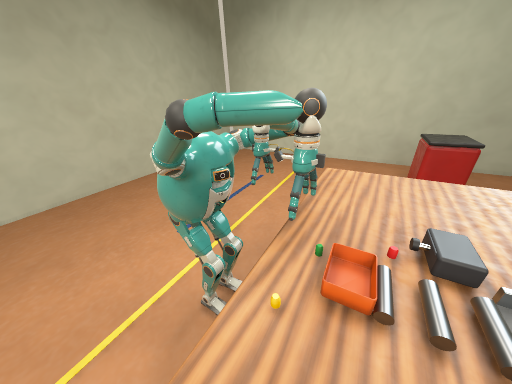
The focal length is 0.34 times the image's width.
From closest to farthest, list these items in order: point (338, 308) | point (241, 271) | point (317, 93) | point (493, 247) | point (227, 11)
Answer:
point (317, 93) < point (338, 308) < point (493, 247) < point (241, 271) < point (227, 11)

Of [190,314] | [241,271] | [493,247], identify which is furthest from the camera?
[241,271]

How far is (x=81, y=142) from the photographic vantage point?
115.22 inches

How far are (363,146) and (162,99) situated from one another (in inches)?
171.23

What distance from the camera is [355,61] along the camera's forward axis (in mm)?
3631

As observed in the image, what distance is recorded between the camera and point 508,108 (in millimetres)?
2943

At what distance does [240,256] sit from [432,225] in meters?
1.419

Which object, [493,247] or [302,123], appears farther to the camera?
[493,247]

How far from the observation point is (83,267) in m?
1.737

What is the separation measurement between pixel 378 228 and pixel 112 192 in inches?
149.76

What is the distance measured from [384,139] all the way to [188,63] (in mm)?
4525

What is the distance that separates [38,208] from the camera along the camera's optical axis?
266.3cm

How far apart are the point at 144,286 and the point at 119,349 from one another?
43.8 cm

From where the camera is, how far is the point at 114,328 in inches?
49.36

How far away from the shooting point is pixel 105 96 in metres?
3.075

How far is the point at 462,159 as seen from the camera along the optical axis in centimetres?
228.3

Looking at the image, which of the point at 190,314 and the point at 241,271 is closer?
the point at 190,314

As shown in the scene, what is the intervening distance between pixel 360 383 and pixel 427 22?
4756 millimetres

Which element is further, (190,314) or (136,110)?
(136,110)

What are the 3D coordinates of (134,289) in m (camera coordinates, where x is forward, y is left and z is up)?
(1.512, 0.966, -0.775)

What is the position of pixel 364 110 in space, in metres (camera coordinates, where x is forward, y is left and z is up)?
(3.863, -2.204, 1.656)

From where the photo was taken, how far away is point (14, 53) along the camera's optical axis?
2.248 metres

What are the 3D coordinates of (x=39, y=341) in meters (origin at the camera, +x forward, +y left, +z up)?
(1.200, 1.366, -0.943)
